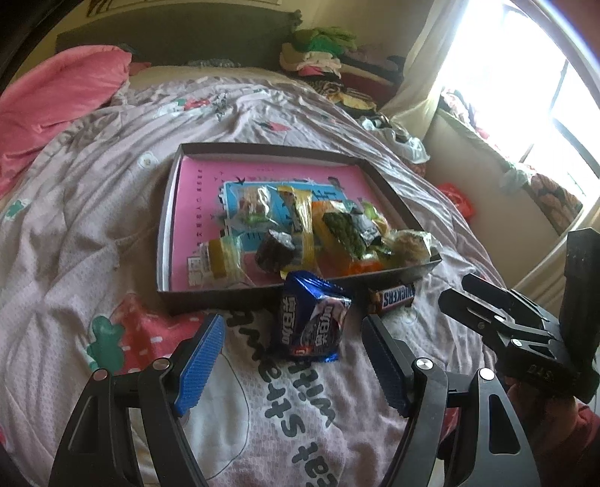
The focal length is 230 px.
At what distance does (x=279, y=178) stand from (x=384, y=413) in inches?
11.79

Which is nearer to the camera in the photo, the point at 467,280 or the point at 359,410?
the point at 359,410

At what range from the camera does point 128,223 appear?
188 mm

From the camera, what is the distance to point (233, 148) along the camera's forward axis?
0.295 metres

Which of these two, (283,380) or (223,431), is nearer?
(223,431)

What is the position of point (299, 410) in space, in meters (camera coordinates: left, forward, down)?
(-0.003, 0.144, 0.114)

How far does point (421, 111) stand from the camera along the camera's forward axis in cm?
129.1

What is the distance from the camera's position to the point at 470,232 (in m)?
0.374

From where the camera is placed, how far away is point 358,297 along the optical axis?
0.711 ft

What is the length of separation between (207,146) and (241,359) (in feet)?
0.885

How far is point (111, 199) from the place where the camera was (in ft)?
0.617

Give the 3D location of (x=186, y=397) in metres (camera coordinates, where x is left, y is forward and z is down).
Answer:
(0.038, 0.064, 0.050)

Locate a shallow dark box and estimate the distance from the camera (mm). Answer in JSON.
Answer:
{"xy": [263, 296], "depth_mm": 169}

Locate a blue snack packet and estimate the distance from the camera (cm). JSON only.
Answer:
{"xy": [313, 324], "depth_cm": 15.8}

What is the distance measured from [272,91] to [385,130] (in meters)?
0.914

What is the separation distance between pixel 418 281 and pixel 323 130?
0.434 metres

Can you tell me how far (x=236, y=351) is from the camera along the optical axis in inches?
6.10

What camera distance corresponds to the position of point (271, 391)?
5.78 inches
